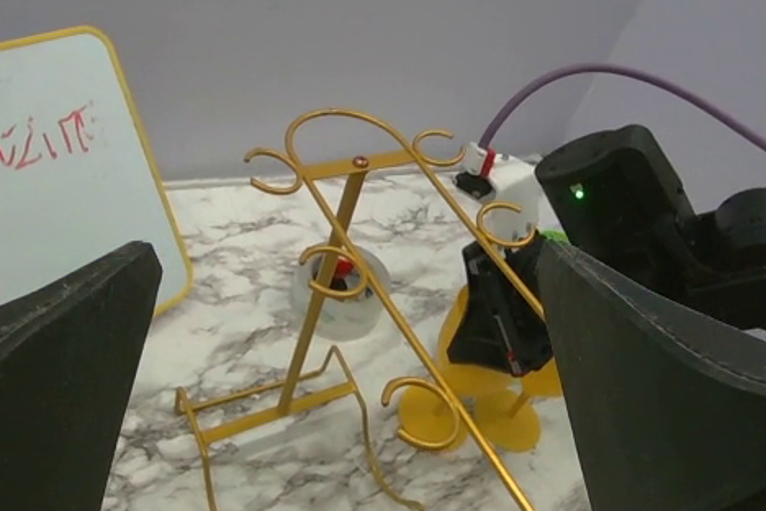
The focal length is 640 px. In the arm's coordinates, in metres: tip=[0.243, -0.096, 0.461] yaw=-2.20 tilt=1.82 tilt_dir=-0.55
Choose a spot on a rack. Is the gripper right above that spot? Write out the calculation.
Rack: at (355, 167)
Going straight down, the gripper lands: below the image
Gap right in the image: about 0.026 m
Gap up in the image: about 0.203 m
Image right, in the arm's axes = (cos(yaw), sin(yaw)) = (cos(-2.20), sin(-2.20)) = (-0.589, -0.808)
Image up, in the arm's axes = (-sin(yaw), cos(yaw)) = (0.808, -0.589)
Move = gap right * image right + gap up * image up = 0.026 * (-0.589, -0.808) + 0.203 * (0.808, -0.589) = (0.149, -0.141) m
Target = tip + move = (0.243, -0.096) + (0.149, -0.141) = (0.392, -0.237) m
Length of the move = sqrt(0.149^2 + (-0.141)^2) = 0.205 m
Lined up (within 0.02 m)? 0.205 >= 0.02, so no
